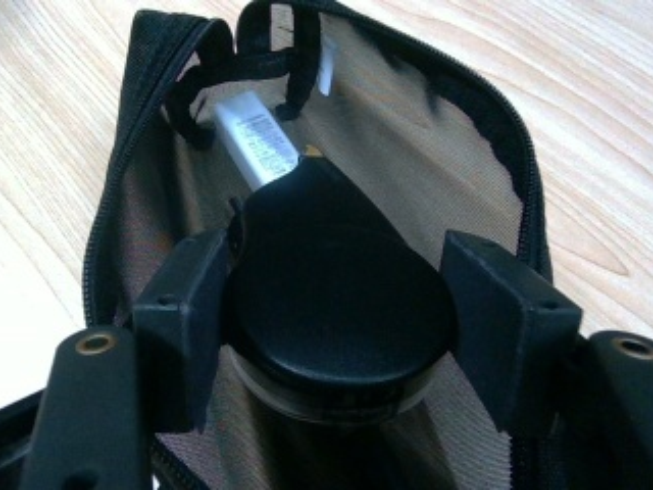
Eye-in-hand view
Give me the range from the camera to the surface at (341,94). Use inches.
I'd say 8 inches.
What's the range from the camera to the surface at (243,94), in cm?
The depth is 18 centimetres.
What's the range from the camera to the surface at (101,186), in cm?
It's 18 centimetres away.
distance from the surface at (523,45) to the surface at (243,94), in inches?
Approximately 6 inches.
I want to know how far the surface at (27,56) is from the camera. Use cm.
It's 21 centimetres away.
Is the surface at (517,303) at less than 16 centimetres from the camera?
yes
